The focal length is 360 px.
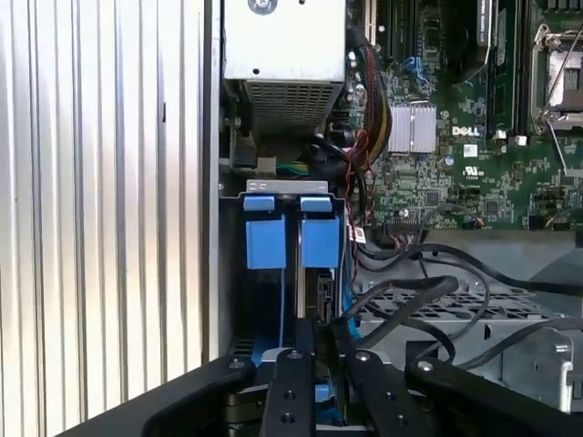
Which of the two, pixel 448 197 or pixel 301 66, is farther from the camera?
pixel 448 197

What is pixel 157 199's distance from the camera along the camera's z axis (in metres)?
0.34

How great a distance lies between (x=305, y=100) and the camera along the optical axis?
215 mm

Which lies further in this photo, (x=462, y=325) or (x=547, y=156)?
(x=547, y=156)

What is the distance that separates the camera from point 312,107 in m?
0.23

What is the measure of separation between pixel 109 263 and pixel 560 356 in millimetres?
355

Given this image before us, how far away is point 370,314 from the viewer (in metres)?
0.27

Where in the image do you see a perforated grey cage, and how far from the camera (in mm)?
(455, 319), 264 mm

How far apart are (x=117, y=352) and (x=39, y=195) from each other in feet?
0.54

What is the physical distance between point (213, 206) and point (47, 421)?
31.8 cm

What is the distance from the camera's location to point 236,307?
282 millimetres

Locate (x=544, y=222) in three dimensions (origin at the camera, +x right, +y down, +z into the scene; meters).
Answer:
(0.240, -0.001, 0.338)

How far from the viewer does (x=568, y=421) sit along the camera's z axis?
0.253 ft

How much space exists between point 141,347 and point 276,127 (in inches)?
9.53

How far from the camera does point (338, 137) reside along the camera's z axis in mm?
314

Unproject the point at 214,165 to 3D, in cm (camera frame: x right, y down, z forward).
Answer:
(-3.8, -2.9, 17.9)

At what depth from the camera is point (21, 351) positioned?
335mm
